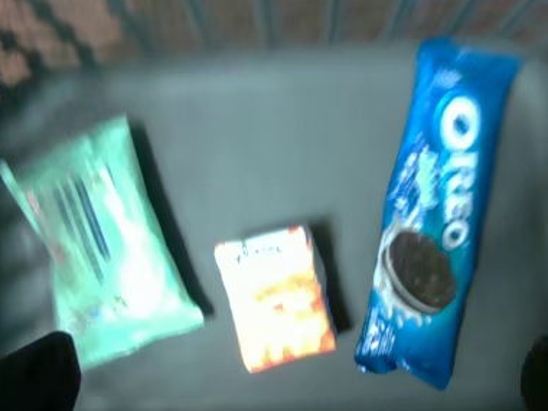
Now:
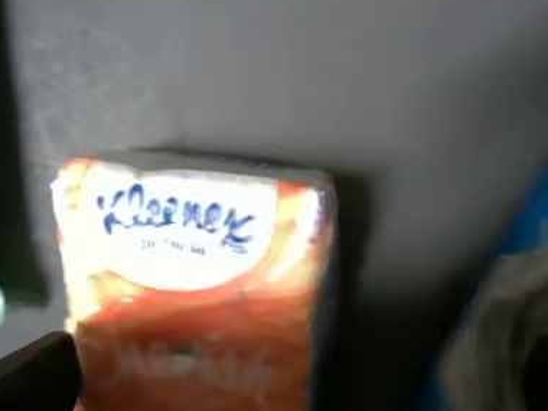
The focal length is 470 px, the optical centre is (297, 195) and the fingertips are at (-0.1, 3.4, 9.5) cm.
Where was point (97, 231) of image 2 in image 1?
[234, 269]
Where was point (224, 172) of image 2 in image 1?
[268, 235]
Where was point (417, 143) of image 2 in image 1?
[338, 202]
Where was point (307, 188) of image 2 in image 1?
[298, 227]
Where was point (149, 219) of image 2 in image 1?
[251, 254]
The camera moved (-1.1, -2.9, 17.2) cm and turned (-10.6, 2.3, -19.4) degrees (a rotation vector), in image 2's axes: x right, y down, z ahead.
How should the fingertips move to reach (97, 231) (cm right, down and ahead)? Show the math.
Same point in image 1: (234, 269)
Lens distortion: small
Corrected for the turn = (234, 269) rotated by (10.6, -2.3, 19.4) degrees = (209, 155)
Shift in x = 209 - 97 = 112 px
Pixels from centre = 209 - 297 = -88 px
Depth = (focal length · move right - pixels from centre · move ahead) / shift = (470 · (-1.1) - (-88) · 17.2) / 112 = (-517 - (-1513.6)) / 112 = 996.6 / 112 = 8.9 cm
Right of the camera = (x - centre x) · depth / focal length = (97 - 297) · 8.9 / 470 = -3.8 cm
Down from the camera = (y - centre y) · depth / focal length = (231 - 195) · 8.9 / 470 = 0.7 cm
From the fingertips = (right, down, depth) - fingertips = (-3.8, 0.7, 8.9) - (-0.1, 3.4, 9.5) = (-3.7, -2.7, -0.6) cm
Between the fingers? no
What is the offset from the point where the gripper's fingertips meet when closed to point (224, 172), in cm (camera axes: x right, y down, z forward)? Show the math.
Same point in image 1: (268, 235)
Lens distortion: small
Corrected for the turn = (268, 235) rotated by (10.6, -2.3, 19.4) degrees = (252, 134)
Shift in y = 134 - 172 = -38 px
Pixels from centre = 134 - 195 = -61 px
Depth = (focal length · move down - pixels from centre · move ahead) / shift = (470 · (-2.9) - (-61) · 17.2) / (-38) = (-1363 - (-1049.2)) / (-38) = -313.8 / (-38) = 8.3 cm
Right of the camera = (x - centre x) · depth / focal length = (224 - 297) · 8.3 / 470 = -1.3 cm
Down from the camera = (y - centre y) · depth / focal length = (172 - 195) · 8.3 / 470 = -0.4 cm
From the fingertips = (right, down, depth) - fingertips = (-1.3, -0.4, 8.3) - (-0.1, 3.4, 9.5) = (-1.2, -3.8, -1.2) cm
Between the fingers? no
